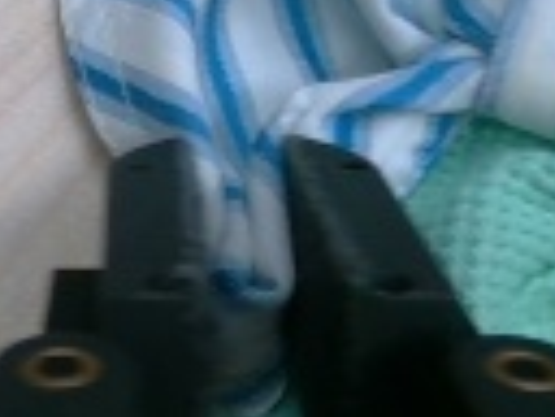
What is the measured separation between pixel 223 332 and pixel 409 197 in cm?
2.4

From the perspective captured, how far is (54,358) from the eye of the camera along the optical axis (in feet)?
0.232

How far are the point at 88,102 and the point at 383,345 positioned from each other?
53 mm

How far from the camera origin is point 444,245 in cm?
9.5

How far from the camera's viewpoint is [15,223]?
11.2cm

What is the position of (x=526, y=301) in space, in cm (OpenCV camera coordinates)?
(2.4, 0.9, 9.5)

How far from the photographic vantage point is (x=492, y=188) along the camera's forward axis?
0.095m

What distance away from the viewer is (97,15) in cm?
10.8

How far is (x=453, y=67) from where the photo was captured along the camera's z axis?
99mm

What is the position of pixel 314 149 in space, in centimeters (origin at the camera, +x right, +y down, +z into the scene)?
(0.3, -0.6, 9.5)

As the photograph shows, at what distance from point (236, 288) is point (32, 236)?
3.2 centimetres

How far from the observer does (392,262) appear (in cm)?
8.0

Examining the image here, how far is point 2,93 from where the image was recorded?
11.7cm

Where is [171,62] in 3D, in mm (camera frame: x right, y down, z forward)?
(-11, -15, 98)

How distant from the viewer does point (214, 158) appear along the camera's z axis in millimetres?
98

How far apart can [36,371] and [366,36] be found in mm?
54
